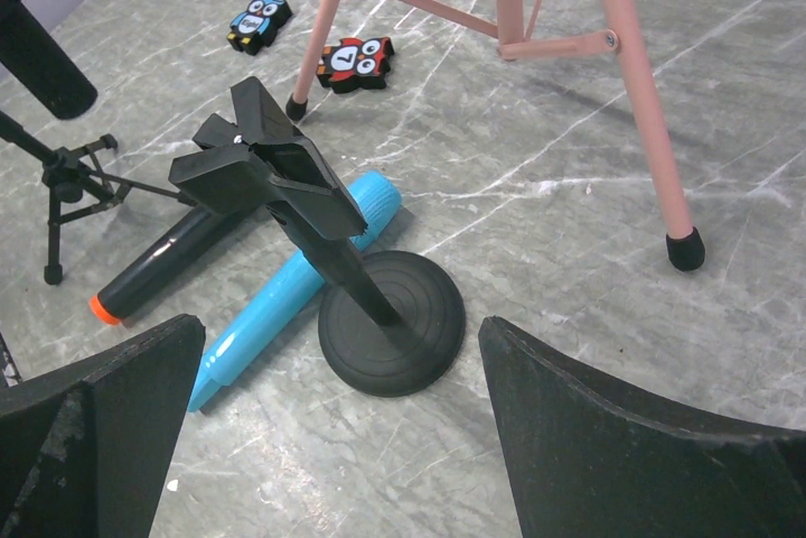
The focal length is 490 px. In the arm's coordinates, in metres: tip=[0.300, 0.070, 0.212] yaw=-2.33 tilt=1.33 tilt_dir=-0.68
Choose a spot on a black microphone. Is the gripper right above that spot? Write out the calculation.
Black microphone: at (62, 84)
Going straight down, the gripper lands at: (444, 421)
Error right in the picture ≈ -0.209 m
Error up in the picture ≈ 0.199 m
Picture right, in the arm's axes = (cos(yaw), sin(yaw)) = (cos(-2.33), sin(-2.33)) = (-0.688, -0.725)
Picture up, in the arm's axes = (-sin(yaw), cos(yaw)) = (0.725, -0.688)
Move = error right × picture right + error up × picture up = -0.209 × (-0.688, -0.725) + 0.199 × (0.725, -0.688) = (0.288, 0.015) m
Goal = tip + move = (0.300, 0.070) + (0.288, 0.015) = (0.588, 0.085) m
Length of the move = √(0.288² + 0.015²) = 0.288 m
Lined up (within 0.02 m)? 0.288 ≥ 0.02, so no
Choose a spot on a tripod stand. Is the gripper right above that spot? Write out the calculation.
Tripod stand: at (72, 176)
Going straight down, the gripper lands at: (444, 421)
Error right in the picture ≈ -0.313 m
Error up in the picture ≈ 0.218 m
Picture right, in the arm's axes = (cos(yaw), sin(yaw)) = (cos(-2.33), sin(-2.33)) = (-0.688, -0.725)
Picture up, in the arm's axes = (-sin(yaw), cos(yaw)) = (0.725, -0.688)
Move = error right × picture right + error up × picture up = -0.313 × (-0.688, -0.725) + 0.218 × (0.725, -0.688) = (0.373, 0.077) m
Goal = tip + move = (0.300, 0.070) + (0.373, 0.077) = (0.673, 0.147) m
Length of the move = √(0.373² + 0.077²) = 0.381 m
Lined up (within 0.02 m)? 0.381 ≥ 0.02, so no
